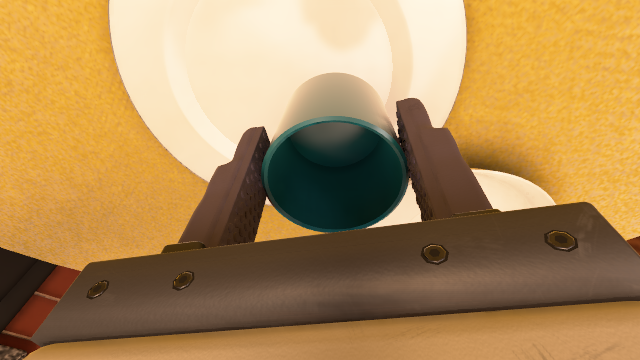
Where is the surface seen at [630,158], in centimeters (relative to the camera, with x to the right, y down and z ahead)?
(29.8, -2.1, 30.9)

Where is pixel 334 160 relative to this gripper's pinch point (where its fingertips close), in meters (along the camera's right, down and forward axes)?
(0.002, 0.011, 0.030)

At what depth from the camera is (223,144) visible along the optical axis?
30.9 cm

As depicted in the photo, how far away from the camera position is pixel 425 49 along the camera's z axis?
0.245 m

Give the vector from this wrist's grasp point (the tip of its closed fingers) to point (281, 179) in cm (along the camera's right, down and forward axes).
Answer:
(-2.4, 2.2, -0.1)

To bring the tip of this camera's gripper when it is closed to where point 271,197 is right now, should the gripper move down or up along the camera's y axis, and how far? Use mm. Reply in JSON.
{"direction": "down", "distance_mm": 30}

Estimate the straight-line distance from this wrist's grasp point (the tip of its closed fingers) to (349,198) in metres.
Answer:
0.035

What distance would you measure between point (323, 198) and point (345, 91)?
0.055 m

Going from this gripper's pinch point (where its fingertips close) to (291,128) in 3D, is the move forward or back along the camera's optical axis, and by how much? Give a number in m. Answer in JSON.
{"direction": "back", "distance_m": 0.034}

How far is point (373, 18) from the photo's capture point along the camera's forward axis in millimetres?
239

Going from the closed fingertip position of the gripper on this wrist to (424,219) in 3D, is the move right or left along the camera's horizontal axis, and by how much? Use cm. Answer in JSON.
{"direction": "right", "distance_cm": 2.7}

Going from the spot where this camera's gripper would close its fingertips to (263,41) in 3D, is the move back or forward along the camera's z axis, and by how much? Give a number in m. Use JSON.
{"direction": "forward", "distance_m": 0.102}

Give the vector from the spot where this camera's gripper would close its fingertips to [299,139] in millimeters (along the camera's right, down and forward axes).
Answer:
(-17, 1, 22)

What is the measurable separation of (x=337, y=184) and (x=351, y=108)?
59mm

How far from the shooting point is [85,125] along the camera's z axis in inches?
12.29

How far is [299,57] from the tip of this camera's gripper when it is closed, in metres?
0.134

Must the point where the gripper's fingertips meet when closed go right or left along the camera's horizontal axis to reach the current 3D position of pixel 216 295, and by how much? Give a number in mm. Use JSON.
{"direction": "left", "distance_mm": 26}

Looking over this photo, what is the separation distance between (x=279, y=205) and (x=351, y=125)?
2.28 inches

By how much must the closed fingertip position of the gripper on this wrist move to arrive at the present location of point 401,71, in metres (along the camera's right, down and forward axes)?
(0.060, -0.065, 0.108)

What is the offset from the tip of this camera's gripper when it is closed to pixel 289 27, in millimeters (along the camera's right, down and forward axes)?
(-29, -94, 95)
